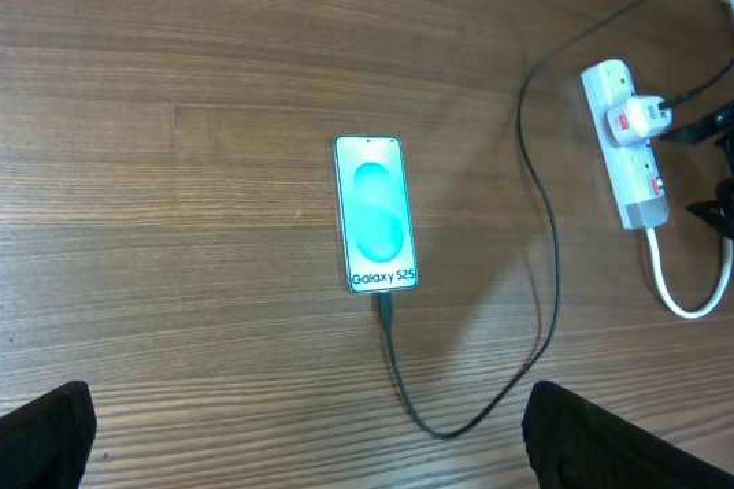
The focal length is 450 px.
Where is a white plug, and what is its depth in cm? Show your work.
Position in the image: (638, 121)
Opposite edges: (631, 97), (647, 137)
Size in the image = sqrt((647 - 631)^2 + (137 - 97)^2) = 43 px
Actual size: about 4.9 cm
Depth = focal length * actual size / size in the image = 450 * 4.9 / 43 = 51.3 cm
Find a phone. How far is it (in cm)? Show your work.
Position in the image: (369, 156)
Opposite edges: (366, 136), (383, 289)
Size in the image = sqrt((383 - 366)^2 + (289 - 136)^2) = 154 px
Actual size: about 14.5 cm
Depth = focal length * actual size / size in the image = 450 * 14.5 / 154 = 42.4 cm
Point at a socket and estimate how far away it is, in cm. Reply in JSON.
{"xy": [633, 171], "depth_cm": 52.0}
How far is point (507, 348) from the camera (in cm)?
45.5
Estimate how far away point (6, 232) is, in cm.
31.6
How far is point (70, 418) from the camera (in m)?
0.086
